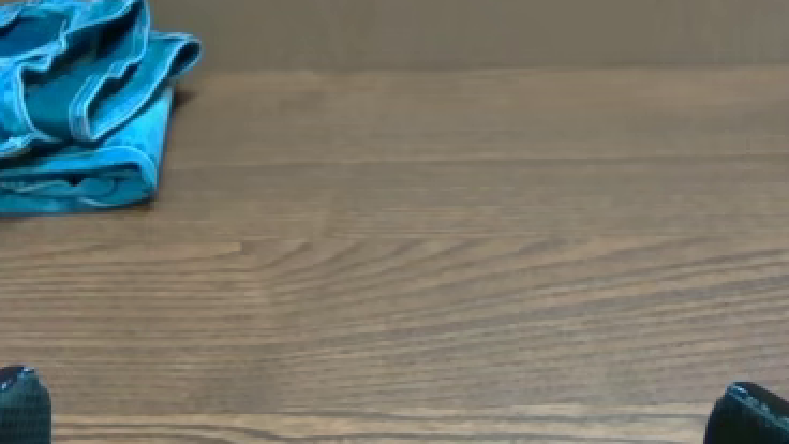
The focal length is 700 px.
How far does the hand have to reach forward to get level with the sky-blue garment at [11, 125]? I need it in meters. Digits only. 0.297
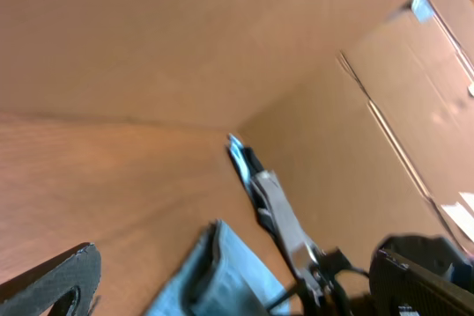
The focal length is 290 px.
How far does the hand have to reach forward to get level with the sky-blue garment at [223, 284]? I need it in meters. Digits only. 0.185
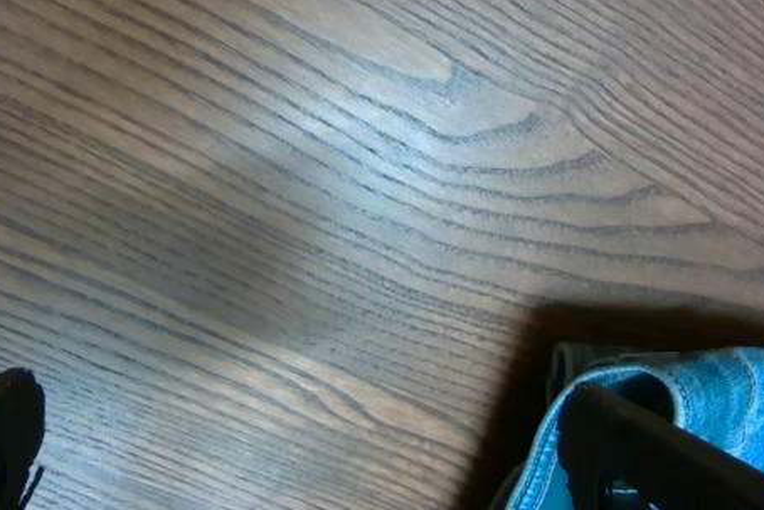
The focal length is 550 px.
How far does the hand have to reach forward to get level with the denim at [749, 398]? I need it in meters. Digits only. 0.078
